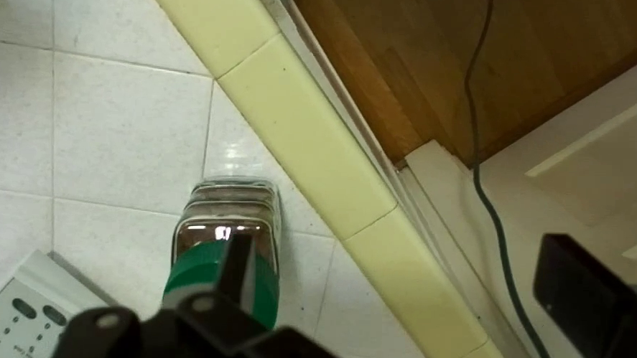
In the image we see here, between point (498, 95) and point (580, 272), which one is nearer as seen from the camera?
point (580, 272)

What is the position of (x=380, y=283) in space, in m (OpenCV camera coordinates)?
(0.048, 0.083, 0.417)

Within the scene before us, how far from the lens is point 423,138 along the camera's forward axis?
130.1cm

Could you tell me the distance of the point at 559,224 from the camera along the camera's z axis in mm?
1001

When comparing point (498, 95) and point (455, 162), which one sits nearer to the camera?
point (455, 162)

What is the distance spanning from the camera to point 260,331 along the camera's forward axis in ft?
0.324

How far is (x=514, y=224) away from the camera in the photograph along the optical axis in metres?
1.064

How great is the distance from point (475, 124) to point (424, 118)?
0.405 feet

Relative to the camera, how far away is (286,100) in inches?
14.19

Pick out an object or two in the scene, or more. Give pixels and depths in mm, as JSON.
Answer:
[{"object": "white tiled counter", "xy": [132, 129], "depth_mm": 366}]

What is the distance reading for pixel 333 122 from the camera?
1.211 ft

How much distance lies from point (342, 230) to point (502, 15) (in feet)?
3.224

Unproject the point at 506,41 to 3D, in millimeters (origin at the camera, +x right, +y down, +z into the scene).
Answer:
(425, -311, 1229)

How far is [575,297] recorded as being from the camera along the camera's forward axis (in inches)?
5.53

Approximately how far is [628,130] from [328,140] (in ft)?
3.233

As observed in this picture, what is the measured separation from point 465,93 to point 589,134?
281 millimetres

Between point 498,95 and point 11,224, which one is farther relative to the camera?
point 498,95

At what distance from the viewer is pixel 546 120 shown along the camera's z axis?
1.304m
